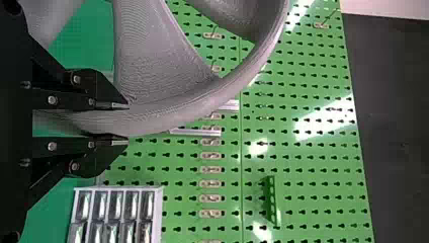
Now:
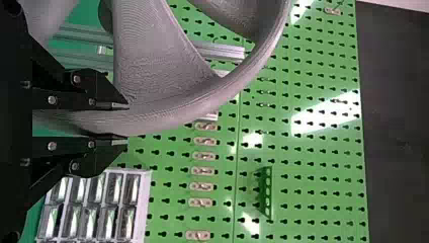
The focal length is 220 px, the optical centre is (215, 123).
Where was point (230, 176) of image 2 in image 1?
[236, 187]
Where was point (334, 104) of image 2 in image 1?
[329, 112]
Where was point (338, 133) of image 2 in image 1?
[335, 139]
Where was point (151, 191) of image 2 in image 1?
[163, 206]
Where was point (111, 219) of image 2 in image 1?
[131, 233]
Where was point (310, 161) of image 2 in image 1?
[310, 168]
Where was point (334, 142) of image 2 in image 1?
[332, 148]
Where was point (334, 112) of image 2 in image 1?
[330, 120]
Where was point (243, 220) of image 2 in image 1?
[251, 228]
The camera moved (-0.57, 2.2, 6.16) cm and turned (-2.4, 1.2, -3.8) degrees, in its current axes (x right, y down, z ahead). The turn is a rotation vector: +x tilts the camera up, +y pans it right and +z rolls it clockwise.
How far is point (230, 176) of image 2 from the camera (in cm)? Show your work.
Same point in image 1: (236, 187)
Lens distortion: small
Without the rotation = (236, 187) rotated by (2.4, -1.2, 3.8) degrees = (227, 178)
Parallax in x = 227 − 230 = -3 px, too small to triangulate
Depth by eye ≈ 74.2 cm
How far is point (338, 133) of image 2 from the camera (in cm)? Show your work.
Same point in image 1: (335, 139)
Lens distortion: small
Without the rotation = (335, 139) rotated by (2.4, -1.2, 3.8) degrees = (328, 137)
Parallax in x = 328 − 338 = -10 px
Pixels from centre = 328 − 215 = 113 px
Depth = (focal length × move right − pixels from centre × move ahead) / parallax = (220 × (-0.57) − 113 × 6.16) / (-10) = (-125.4 − 696.08) / (-10) = -821.48 / (-10) = 82.1 cm
